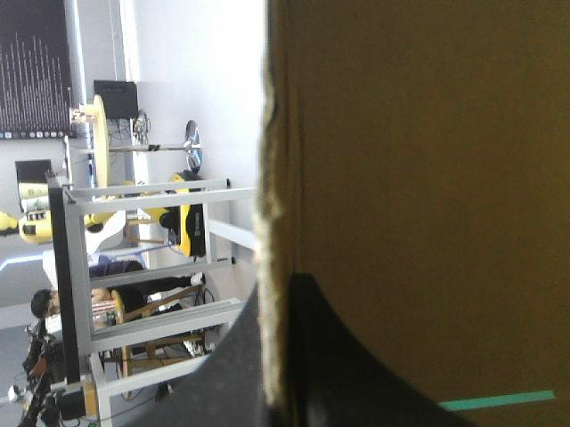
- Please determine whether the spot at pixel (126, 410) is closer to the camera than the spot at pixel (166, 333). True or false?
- false
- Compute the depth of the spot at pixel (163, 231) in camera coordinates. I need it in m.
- Roughly 3.73 m from the viewpoint.
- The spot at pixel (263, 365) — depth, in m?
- It's 0.08 m away.
